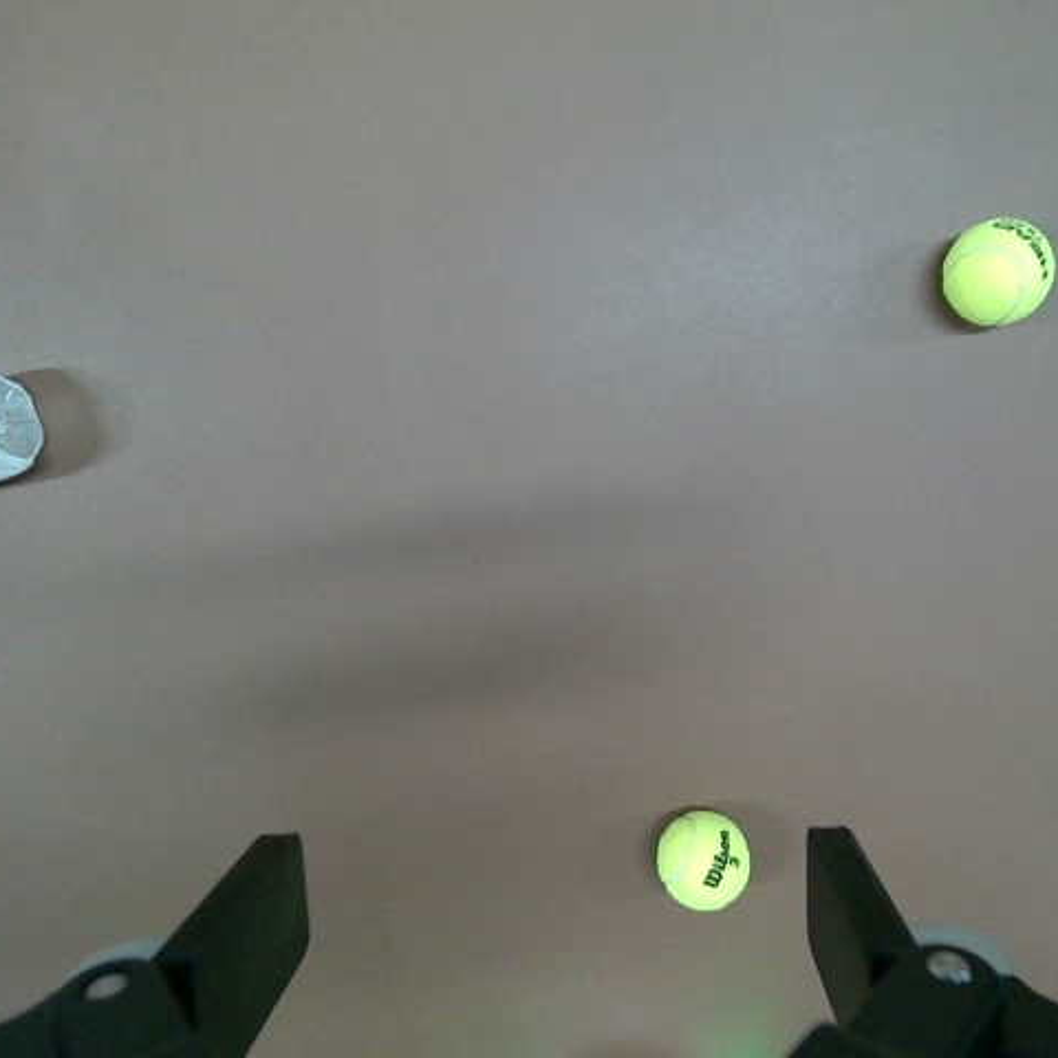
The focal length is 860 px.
* **the tennis ball at (x=997, y=270) width, estimated (centimetres):** 6.7
